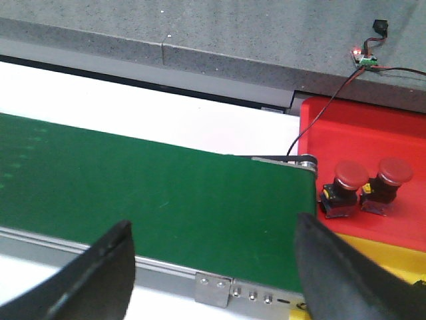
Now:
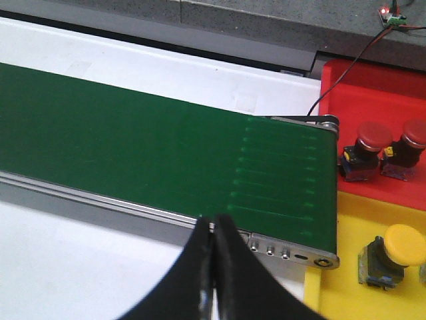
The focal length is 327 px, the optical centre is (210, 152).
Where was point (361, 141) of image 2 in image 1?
[338, 180]
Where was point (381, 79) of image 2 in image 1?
[356, 116]
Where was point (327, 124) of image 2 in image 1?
[305, 163]
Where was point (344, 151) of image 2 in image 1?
[323, 189]
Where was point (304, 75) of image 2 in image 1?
[284, 112]
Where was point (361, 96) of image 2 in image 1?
[339, 132]
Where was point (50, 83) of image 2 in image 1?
[33, 127]
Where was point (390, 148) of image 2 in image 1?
[368, 185]
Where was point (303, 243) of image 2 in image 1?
[286, 288]
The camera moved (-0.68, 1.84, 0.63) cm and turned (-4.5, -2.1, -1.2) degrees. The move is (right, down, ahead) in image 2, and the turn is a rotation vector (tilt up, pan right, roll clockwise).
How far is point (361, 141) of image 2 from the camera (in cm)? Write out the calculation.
In image 1: (338, 180)
Lens distortion: small
With the camera's turn undone = (338, 180) rotated by (4.5, 2.1, 1.2) degrees = (351, 157)
Parallax in y = 157 - 141 = 16 px
Pixels from centre = 157 - 152 = 5 px
Depth = (focal length * move down - pixels from centre * move ahead) / parallax = (327 * 1.84 - 5 * 0.63) / 16 = (601.68 - 3.15) / 16 = 598.53 / 16 = 37.4 cm
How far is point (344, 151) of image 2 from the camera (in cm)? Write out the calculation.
In image 1: (323, 189)
Lens distortion: small
With the camera's turn undone = (323, 189) rotated by (4.5, 2.1, 1.2) degrees = (335, 166)
Parallax in y = 166 - 151 = 15 px
Pixels from centre = 166 - 152 = 14 px
Depth = (focal length * move down - pixels from centre * move ahead) / parallax = (327 * 1.84 - 14 * 0.63) / 15 = (601.68 - 8.82) / 15 = 592.86 / 15 = 39.5 cm
